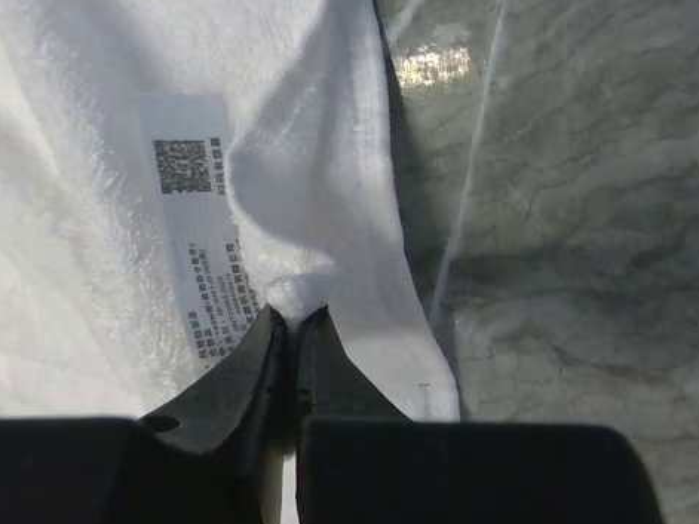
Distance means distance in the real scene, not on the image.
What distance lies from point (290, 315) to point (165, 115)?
0.082 m

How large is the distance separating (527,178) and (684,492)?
0.093m

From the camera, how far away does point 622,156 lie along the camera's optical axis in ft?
0.466

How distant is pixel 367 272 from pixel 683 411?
8.9 centimetres

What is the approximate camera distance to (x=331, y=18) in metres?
0.153

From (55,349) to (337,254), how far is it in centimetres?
13.4

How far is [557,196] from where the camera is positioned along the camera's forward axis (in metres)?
0.151

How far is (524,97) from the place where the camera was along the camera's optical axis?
0.480ft

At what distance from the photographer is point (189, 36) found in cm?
16.9

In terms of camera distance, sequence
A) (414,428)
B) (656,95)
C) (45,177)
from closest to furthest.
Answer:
(414,428) → (656,95) → (45,177)

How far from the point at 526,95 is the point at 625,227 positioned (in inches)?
1.60

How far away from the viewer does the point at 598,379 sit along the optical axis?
0.525 feet

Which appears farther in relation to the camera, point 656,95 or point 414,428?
point 656,95

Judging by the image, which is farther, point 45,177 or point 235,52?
point 45,177

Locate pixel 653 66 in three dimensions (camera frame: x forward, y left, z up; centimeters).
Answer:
(13.4, -6.9, 4.5)

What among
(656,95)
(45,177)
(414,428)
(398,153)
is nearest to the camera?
(414,428)

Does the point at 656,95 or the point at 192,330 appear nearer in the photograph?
the point at 656,95

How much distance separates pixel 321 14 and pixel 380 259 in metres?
0.069

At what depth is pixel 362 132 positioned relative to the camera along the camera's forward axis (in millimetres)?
163

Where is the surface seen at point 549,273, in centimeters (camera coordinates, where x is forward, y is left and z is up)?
(15.7, -5.3, -0.3)

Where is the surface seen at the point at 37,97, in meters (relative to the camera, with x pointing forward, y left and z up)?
(0.177, 0.099, 0.052)

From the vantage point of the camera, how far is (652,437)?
15.9 centimetres

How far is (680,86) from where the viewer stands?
0.133m
